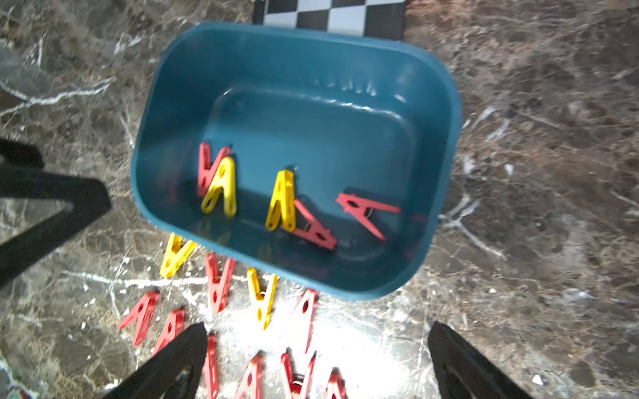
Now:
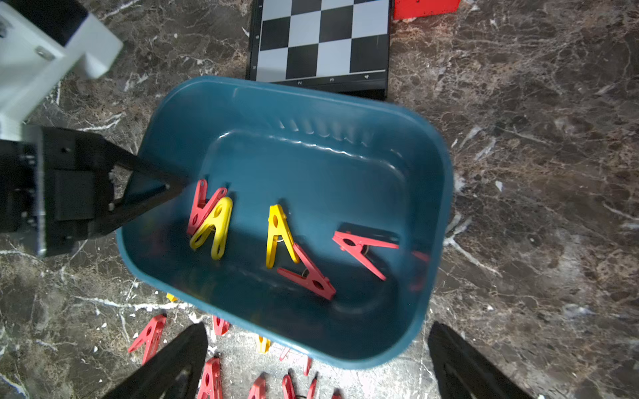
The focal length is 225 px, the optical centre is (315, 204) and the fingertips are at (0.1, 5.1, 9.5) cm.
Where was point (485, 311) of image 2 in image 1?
[487, 293]
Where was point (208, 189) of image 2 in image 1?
[212, 153]
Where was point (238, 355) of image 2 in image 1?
[235, 334]
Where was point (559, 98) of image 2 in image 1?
[576, 81]
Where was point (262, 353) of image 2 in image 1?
[259, 331]
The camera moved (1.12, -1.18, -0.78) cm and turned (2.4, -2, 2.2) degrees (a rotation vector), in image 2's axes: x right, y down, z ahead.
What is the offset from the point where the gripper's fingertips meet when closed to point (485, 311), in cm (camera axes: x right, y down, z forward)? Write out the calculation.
Same point in image 1: (487, 293)
Lens distortion: small
With the camera's turn undone = (487, 293) rotated by (-2.4, 2, -2.2) degrees = (507, 300)
Disparity in x = 507 − 485 = 22 px
Pixels from centre = 507 − 315 = 192 px
Depth = (focal length × move right − pixels from centre × move ahead) ÷ disparity = (225 × 1.12 − 192 × (-0.78)) ÷ 22 = (252 − (-149.76)) ÷ 22 = 401.76 ÷ 22 = 18.3 cm
Right of the camera ≈ 13.9 cm
Down from the camera ≈ 8.1 cm
From the fingertips = (right, down, depth) − fingertips = (13.9, 8.1, 18.3) − (0.1, 5.1, 9.5) = (13.8, 3.0, 8.8) cm
Between the fingers? no
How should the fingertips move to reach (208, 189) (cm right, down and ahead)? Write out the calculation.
Same point in image 1: (212, 153)
Lens distortion: small, but non-square pixels can throw off triangulation
Depth ≈ 25.3 cm
Right of the camera = (x − centre x) × depth ÷ focal length = (208 − 315) × 25.3 ÷ 225 = -12.0 cm
Down from the camera = (y − centre y) × depth ÷ focal length = (189 − 204) × 25.3 ÷ 225 = -1.7 cm
From the fingertips = (right, down, depth) − fingertips = (-12.0, -1.7, 25.3) − (0.1, 5.1, 9.5) = (-12.1, -6.8, 15.8) cm
Between the fingers? no
